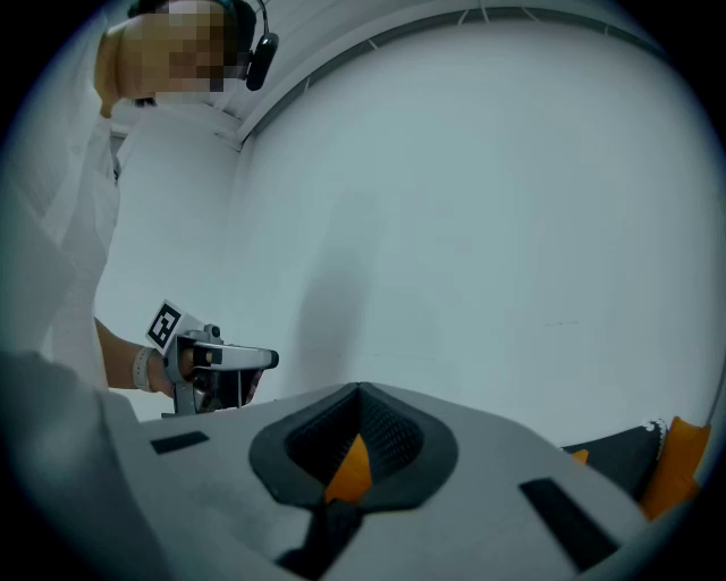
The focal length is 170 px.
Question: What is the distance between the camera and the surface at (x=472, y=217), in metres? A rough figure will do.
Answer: 0.38m.

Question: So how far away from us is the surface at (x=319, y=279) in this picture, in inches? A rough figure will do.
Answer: 24in.

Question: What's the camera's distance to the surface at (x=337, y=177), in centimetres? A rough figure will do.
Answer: 61cm.

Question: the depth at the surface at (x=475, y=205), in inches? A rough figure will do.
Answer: 15in.

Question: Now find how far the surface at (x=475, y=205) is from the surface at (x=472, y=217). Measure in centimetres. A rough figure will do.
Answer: 3cm.

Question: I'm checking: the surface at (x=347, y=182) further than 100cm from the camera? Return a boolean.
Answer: False

